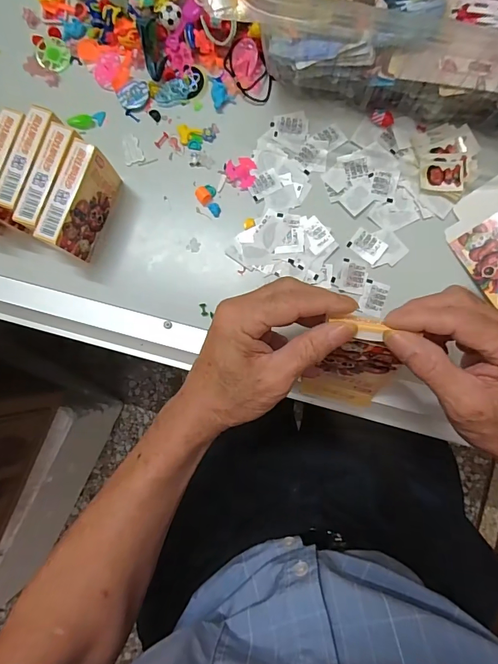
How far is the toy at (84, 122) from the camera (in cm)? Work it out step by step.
Edges: (67, 122), (105, 117)
Actual size: about 3.9 cm
Size in pixels = sqrt((105 - 67)^2 + (122 - 117)^2) = 38 px
Focal length: about 400 px
Distance = focal length * actual size / size in pixels = 400 * 3.9 / 38 = 41.1 cm
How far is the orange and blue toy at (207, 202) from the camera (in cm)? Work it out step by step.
Edges: (207, 185), (215, 217)
Actual size: about 3.3 cm
Size in pixels = sqrt((215 - 207)^2 + (217 - 185)^2) = 33 px
Distance = focal length * actual size / size in pixels = 400 * 3.3 / 33 = 40.0 cm
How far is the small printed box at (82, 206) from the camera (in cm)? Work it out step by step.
Edges: (102, 153), (59, 249)
Actual size: about 9.4 cm
Size in pixels = sqrt((102 - 59)^2 + (249 - 153)^2) = 105 px
Distance = focal length * actual size / size in pixels = 400 * 9.4 / 105 = 35.8 cm
